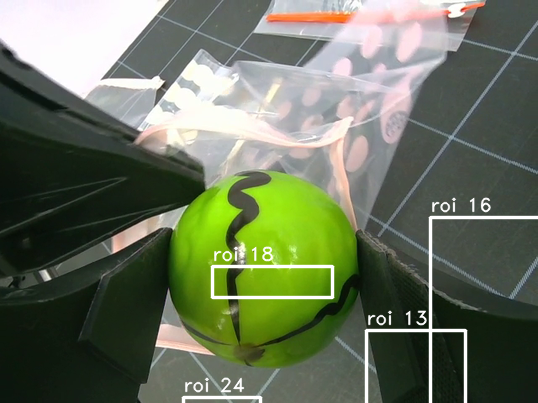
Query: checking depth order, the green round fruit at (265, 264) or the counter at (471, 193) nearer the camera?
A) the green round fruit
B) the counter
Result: A)
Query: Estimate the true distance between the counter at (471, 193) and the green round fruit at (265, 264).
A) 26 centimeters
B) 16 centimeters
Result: A)
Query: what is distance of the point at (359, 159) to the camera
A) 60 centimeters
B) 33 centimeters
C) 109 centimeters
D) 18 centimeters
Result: B)
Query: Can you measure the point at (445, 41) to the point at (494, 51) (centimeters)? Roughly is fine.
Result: 5 centimeters.
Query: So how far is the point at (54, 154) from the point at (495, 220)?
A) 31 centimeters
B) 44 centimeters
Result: A)
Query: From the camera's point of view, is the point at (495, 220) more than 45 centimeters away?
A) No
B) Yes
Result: A)
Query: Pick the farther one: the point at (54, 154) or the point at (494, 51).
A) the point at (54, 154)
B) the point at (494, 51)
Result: B)
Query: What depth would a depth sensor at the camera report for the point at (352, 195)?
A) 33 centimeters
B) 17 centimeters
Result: A)
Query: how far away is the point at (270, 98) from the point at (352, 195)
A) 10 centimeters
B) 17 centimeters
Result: B)
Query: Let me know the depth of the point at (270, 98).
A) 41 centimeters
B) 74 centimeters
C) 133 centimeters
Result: A)
